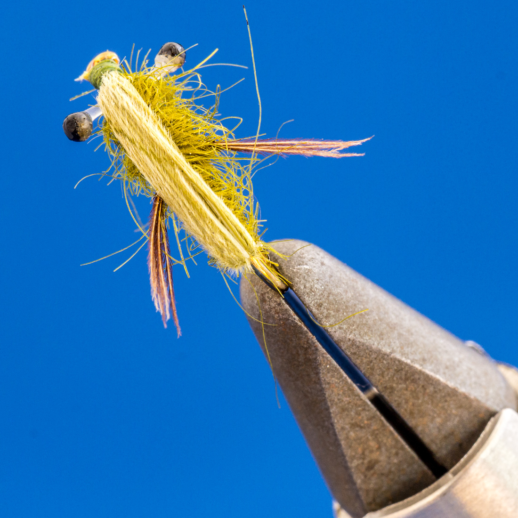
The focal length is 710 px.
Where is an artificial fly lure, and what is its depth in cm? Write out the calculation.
Location: (183, 165)
Edges: (109, 51), (279, 287)
Size in the image = √((279 - 109)² + (287 - 51)²) = 291 px
Actual size ≈ 1.3 cm
Distance = focal length × actual size / size in the image = 710 × 1.3 / 291 = 3.2 cm
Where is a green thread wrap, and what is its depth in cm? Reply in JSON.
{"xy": [101, 71], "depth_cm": 3.2}
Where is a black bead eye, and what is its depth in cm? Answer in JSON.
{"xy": [170, 56], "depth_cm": 3.3}
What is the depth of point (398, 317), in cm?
3.3
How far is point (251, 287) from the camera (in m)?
0.033
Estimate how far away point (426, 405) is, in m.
0.031
